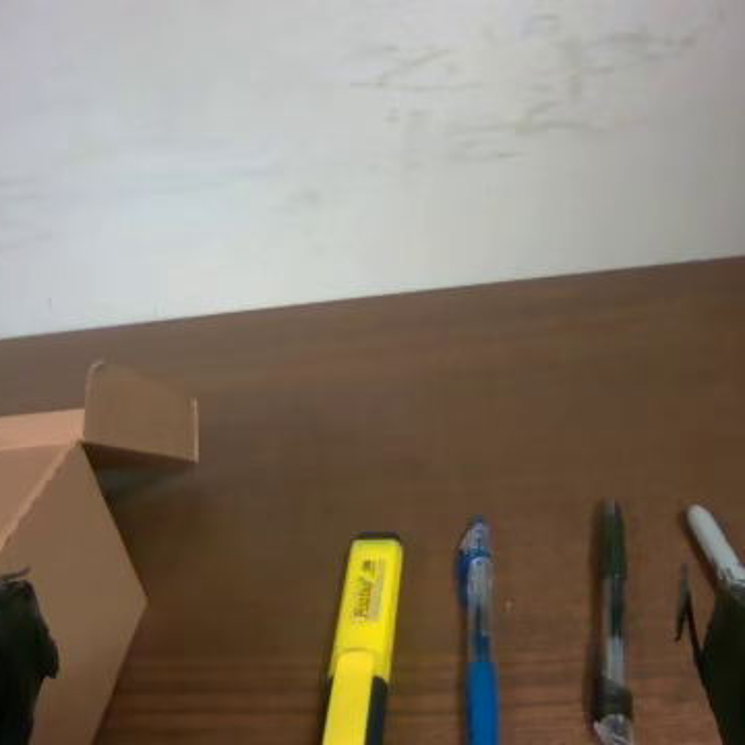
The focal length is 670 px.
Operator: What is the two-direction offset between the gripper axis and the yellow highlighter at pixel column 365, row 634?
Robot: left by 0.6 centimetres, down by 14.6 centimetres
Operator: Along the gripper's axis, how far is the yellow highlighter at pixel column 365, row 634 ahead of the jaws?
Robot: 13.9 centimetres
